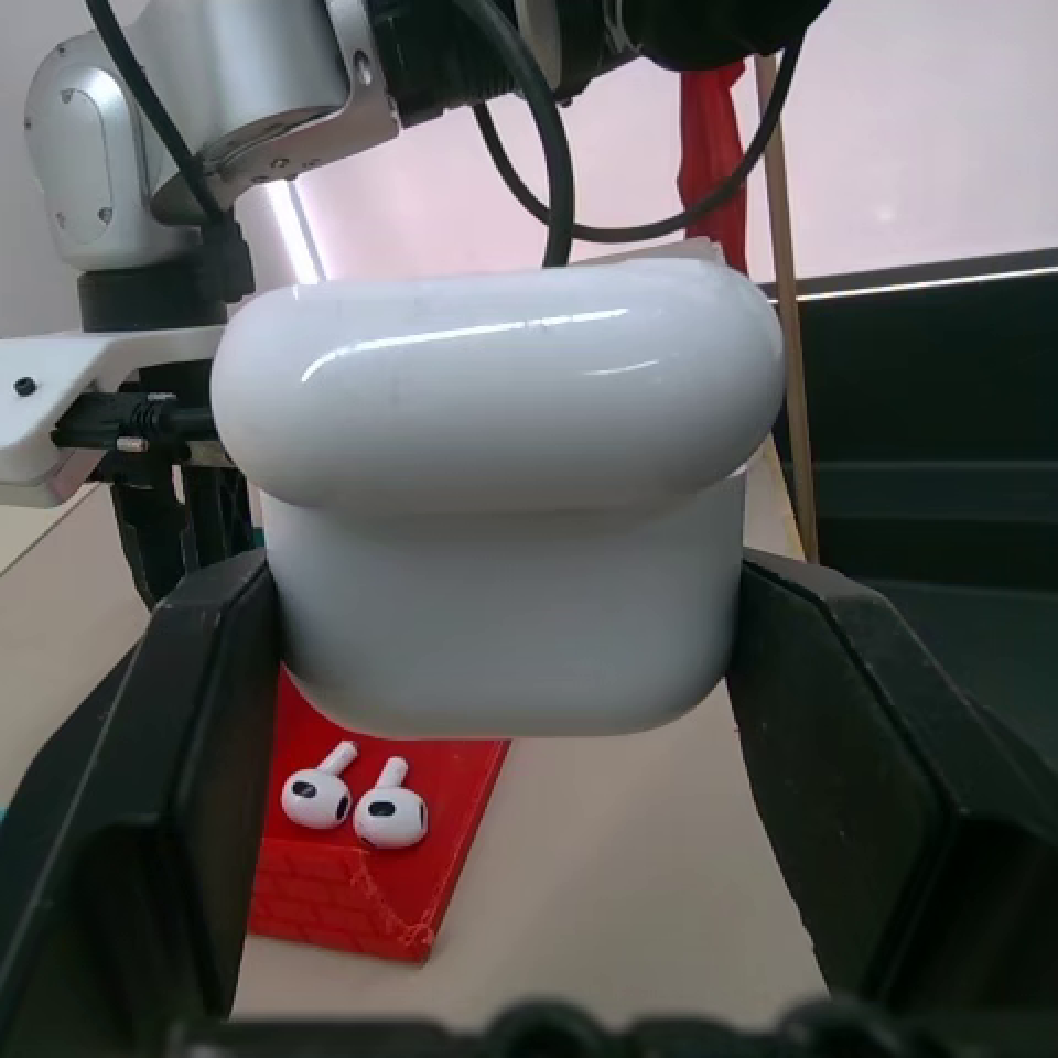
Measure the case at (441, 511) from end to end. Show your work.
Physical size ≈ 4.8 cm
Endpoints: (264, 530), (744, 479)
Apparent size = √((744 − 264)² + (530 − 479)²) = 483 px
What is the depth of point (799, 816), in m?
0.077
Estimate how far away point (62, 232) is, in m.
0.258
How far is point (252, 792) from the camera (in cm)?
8.2
